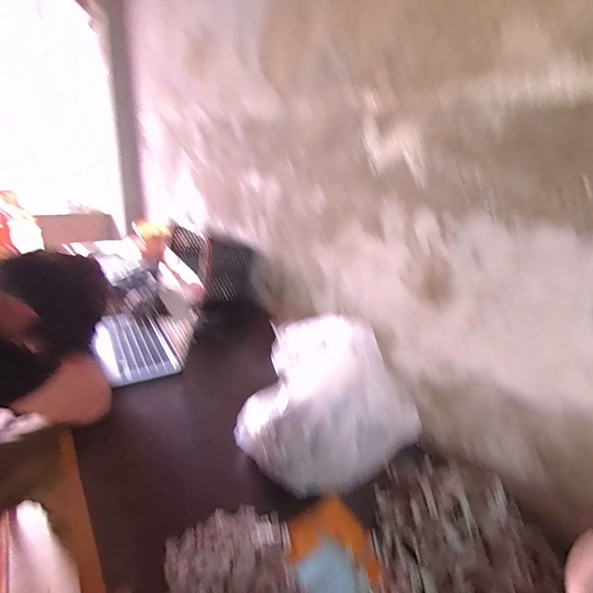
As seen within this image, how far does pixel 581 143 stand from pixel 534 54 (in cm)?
13.5

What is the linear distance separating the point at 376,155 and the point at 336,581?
69.2 centimetres

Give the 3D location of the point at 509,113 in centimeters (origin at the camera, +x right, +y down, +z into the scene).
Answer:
(30.3, -26.1, 48.4)

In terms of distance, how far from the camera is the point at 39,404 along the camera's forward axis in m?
0.601

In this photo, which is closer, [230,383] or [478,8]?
[478,8]

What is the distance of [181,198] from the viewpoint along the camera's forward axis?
5.604 feet

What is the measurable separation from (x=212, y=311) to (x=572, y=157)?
88.6 centimetres

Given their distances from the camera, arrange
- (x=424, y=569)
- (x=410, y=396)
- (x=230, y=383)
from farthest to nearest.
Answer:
(x=230, y=383) → (x=410, y=396) → (x=424, y=569)

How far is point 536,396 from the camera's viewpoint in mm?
512

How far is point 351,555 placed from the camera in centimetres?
44.5

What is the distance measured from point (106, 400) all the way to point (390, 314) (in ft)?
2.002

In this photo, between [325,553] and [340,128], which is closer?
[325,553]

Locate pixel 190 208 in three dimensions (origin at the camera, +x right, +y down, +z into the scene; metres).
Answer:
(-0.537, -0.447, 1.728)

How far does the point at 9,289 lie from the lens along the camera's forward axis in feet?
2.134

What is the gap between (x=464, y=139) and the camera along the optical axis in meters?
0.536

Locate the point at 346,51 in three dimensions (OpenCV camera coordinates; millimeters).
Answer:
(102, -503, 698)

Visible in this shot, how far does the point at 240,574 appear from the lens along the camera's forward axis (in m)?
0.400

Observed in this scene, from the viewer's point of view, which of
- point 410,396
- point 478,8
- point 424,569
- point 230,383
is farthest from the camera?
point 230,383

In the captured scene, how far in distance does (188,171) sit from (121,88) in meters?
1.049

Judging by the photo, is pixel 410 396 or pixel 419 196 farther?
pixel 410 396

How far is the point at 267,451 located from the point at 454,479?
0.275 metres

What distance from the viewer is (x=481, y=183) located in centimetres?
52.9

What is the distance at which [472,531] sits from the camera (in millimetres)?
437
